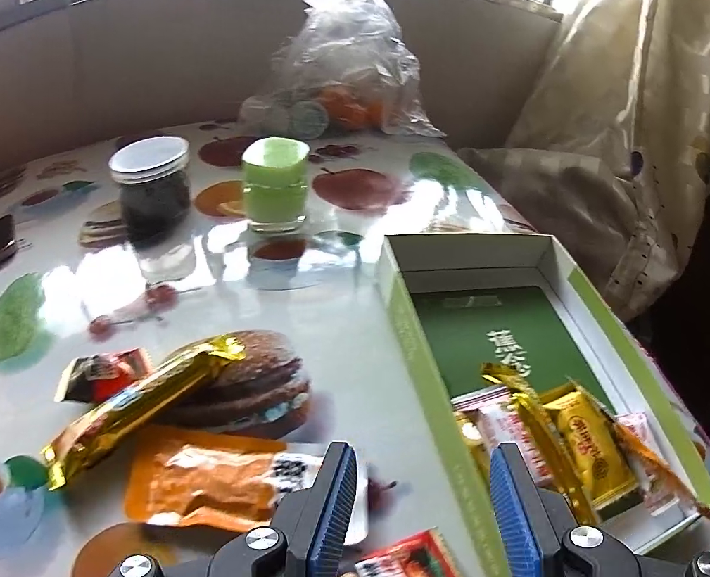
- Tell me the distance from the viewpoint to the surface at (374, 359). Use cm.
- around 26.5 centimeters
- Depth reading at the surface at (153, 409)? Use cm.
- around 20.7 centimeters
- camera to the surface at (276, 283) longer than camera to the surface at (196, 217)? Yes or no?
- no
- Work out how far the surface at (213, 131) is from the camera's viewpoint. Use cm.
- around 50.2 centimeters
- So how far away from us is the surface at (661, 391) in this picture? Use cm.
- around 22.0 centimeters
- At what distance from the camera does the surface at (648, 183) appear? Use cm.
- around 52.1 centimeters
